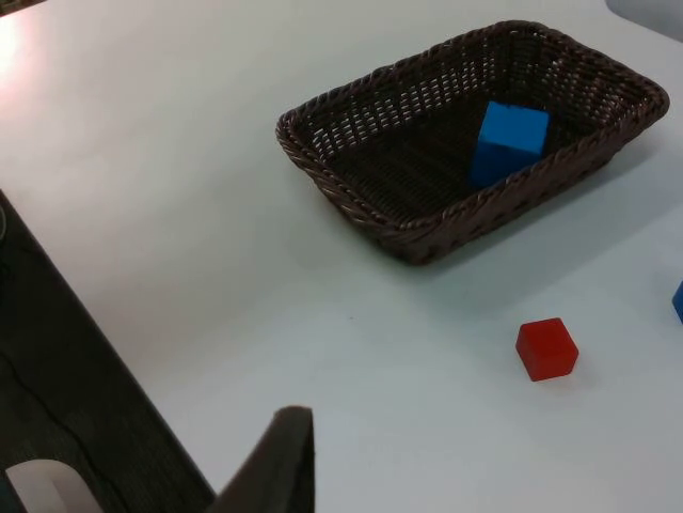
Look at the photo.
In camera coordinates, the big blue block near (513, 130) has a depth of 524 mm.
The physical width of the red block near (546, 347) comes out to 38 mm.
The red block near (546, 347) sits 433 mm from the camera.
